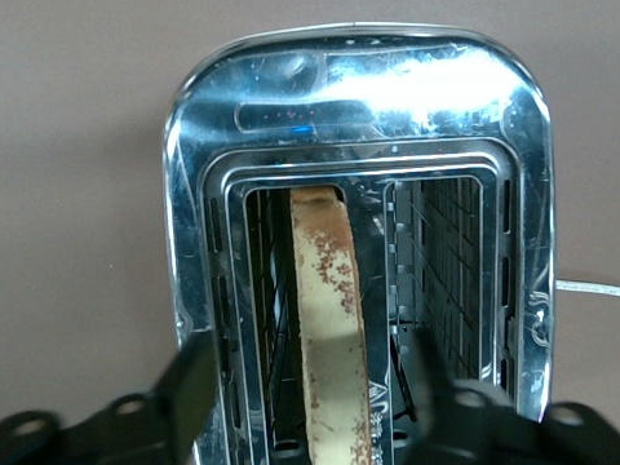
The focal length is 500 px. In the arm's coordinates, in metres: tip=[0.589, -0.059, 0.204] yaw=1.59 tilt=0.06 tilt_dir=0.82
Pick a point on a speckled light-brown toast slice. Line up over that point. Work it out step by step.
Speckled light-brown toast slice: at (328, 322)
Where the gripper would land: (313, 350)
Gap right in the picture ~ 0.005 m
Gap up in the picture ~ 0.010 m
Picture right, in the arm's axes = (cos(yaw), sin(yaw)) = (cos(1.59), sin(1.59)) = (-0.019, 1.000)
Picture up, in the arm's axes = (-sin(yaw), cos(yaw)) = (-1.000, -0.019)
Move = gap right * picture right + gap up * picture up = 0.005 * (-0.019, 1.000) + 0.010 * (-1.000, -0.019) = (-0.010, 0.005) m
New position = tip + move = (0.589, -0.059) + (-0.010, 0.005) = (0.579, -0.054) m
Distance to move = sqrt((-0.010)**2 + 0.005**2) = 0.011 m
Lined up to begin with (within 0.02 m)? 0.011 < 0.02, so yes
